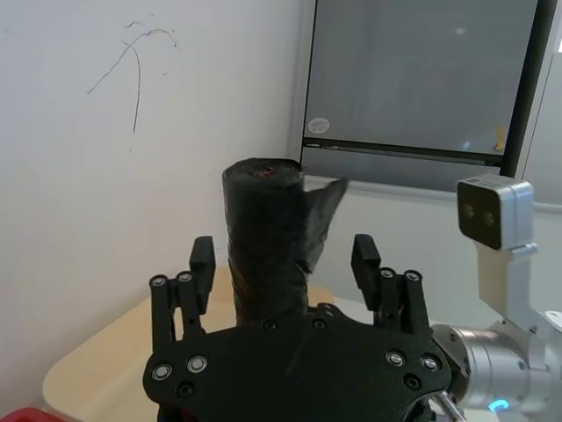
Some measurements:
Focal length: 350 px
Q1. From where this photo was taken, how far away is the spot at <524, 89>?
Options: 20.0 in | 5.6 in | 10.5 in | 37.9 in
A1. 37.9 in

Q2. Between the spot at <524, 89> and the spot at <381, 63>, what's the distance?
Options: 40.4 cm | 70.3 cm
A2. 40.4 cm

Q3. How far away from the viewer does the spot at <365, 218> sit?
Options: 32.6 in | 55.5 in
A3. 32.6 in

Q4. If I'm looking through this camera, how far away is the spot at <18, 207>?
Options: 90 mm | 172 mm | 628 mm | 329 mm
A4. 329 mm

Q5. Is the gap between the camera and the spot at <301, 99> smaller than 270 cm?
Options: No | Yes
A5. Yes

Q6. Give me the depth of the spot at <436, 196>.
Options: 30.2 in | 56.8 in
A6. 30.2 in

